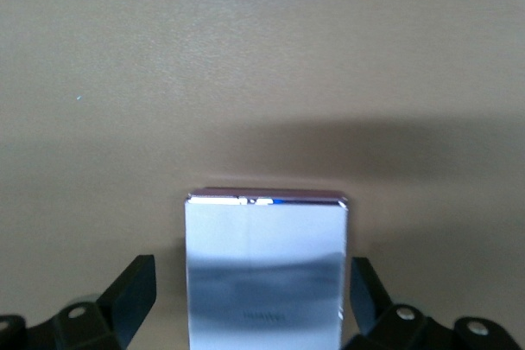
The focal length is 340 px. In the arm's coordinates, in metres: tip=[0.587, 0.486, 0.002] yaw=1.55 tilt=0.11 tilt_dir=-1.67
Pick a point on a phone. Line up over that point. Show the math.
Phone: pixel (266, 268)
Going straight down, the gripper lands at: (256, 265)
Offset right in the image ≈ 0.006 m
Offset up in the image ≈ 0.004 m
Image right, in the arm's axes = (cos(yaw), sin(yaw)) = (cos(1.55), sin(1.55)) = (0.021, 1.000)
Image up, in the arm's axes = (-sin(yaw), cos(yaw)) = (-1.000, 0.021)
Move = offset right × image right + offset up × image up = 0.006 × (0.021, 1.000) + 0.004 × (-1.000, 0.021) = (-0.004, 0.006) m
New position = tip + move = (0.587, 0.486) + (-0.004, 0.006) = (0.583, 0.492) m
Distance to move = √((-0.004)² + 0.006²) = 0.007 m
Lined up already (within 0.02 m)? 0.007 < 0.02, so yes
